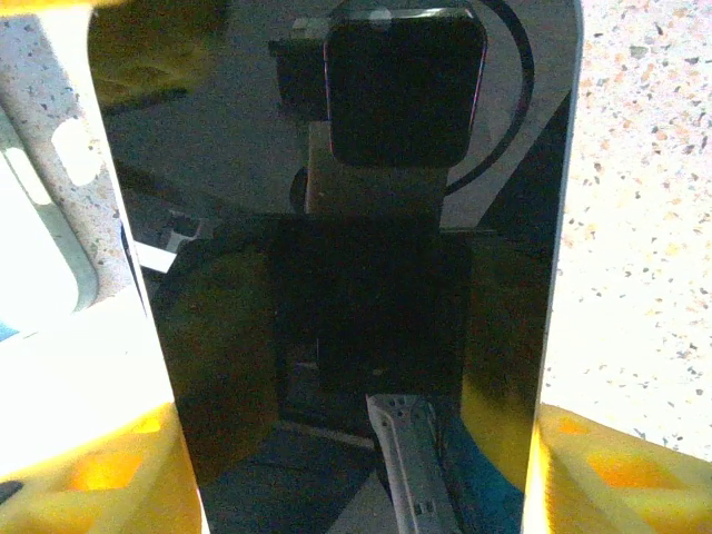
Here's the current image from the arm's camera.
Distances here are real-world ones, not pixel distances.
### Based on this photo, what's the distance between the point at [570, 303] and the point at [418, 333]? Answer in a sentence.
The vector from the point at [570, 303] to the point at [418, 333] has a length of 3.0 inches.

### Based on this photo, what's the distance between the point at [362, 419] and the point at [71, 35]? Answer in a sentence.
The vector from the point at [362, 419] to the point at [71, 35] has a length of 6.5 inches.

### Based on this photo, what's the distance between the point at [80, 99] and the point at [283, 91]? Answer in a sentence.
The vector from the point at [80, 99] to the point at [283, 91] has a length of 5.2 inches.

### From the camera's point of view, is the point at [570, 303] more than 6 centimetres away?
yes

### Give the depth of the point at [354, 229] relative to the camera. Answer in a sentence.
The point at [354, 229] has a depth from the camera of 3.2 inches.

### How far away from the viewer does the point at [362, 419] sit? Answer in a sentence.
The point at [362, 419] has a depth from the camera of 3.9 inches.

